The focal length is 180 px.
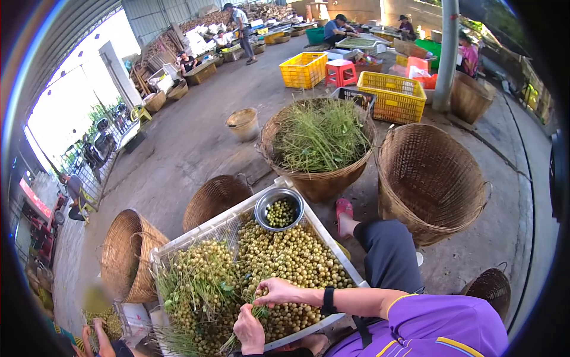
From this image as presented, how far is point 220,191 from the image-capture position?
3.959 ft

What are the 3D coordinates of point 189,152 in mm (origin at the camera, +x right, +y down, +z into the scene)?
(-1062, -266, 1816)

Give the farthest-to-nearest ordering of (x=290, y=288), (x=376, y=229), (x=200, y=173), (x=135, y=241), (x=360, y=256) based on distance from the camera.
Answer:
(x=200, y=173)
(x=135, y=241)
(x=360, y=256)
(x=376, y=229)
(x=290, y=288)

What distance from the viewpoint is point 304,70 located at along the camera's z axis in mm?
1750

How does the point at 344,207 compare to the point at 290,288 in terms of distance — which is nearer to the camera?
the point at 290,288

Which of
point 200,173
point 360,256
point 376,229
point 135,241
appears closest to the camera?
point 376,229

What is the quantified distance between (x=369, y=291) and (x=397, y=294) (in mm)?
69

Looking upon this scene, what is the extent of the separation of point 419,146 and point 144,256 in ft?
5.076

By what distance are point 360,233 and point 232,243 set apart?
20.93 inches

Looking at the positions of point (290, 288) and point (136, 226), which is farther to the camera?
point (136, 226)

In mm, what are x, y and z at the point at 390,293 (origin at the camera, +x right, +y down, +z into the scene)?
(234, 258, 294)

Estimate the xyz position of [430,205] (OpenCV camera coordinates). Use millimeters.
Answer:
(869, 171, 831)

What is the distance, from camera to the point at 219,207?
121.6 cm

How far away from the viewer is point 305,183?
2.688 feet

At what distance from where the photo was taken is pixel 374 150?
0.712 m

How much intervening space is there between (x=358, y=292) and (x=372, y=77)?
176.2 cm

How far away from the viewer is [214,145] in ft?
5.563

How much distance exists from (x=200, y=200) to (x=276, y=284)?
0.906m

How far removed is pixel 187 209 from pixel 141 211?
3.298ft

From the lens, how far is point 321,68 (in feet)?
6.333

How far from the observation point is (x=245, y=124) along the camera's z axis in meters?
1.443

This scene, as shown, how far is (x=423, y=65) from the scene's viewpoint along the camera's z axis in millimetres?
1234
